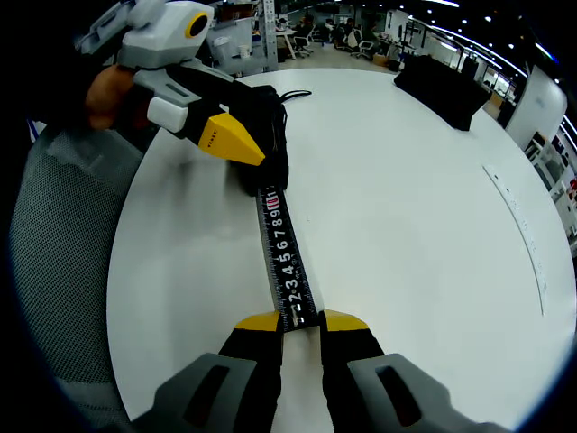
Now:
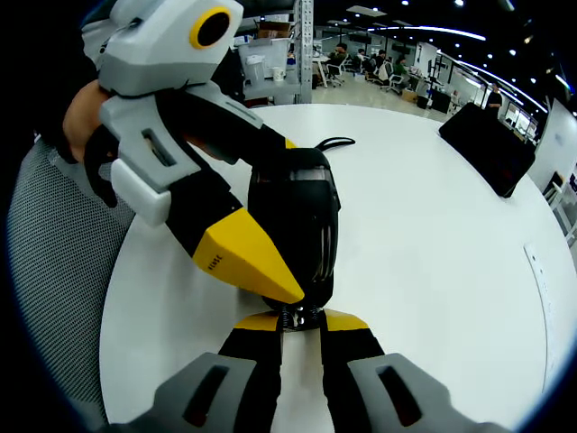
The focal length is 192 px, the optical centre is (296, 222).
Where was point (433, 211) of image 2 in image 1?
[377, 131]
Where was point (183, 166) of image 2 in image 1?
[193, 96]
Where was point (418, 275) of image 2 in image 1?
[364, 168]
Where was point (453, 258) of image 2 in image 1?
[398, 160]
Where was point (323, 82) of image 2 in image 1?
[291, 54]
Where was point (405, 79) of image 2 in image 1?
[375, 45]
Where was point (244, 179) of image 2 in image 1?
hidden
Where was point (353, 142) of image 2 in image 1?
[310, 93]
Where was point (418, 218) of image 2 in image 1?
[363, 135]
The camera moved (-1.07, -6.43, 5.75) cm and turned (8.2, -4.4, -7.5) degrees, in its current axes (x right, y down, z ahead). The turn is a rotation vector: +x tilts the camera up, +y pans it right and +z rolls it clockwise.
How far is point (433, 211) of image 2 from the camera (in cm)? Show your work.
Match in image 1: (377, 131)
Lens distortion: too large to triangulate
Depth ≈ 17.6 cm
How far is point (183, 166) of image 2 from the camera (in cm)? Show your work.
Match in image 1: (193, 96)
Lens distortion: too large to triangulate
Depth ≈ 6.7 cm
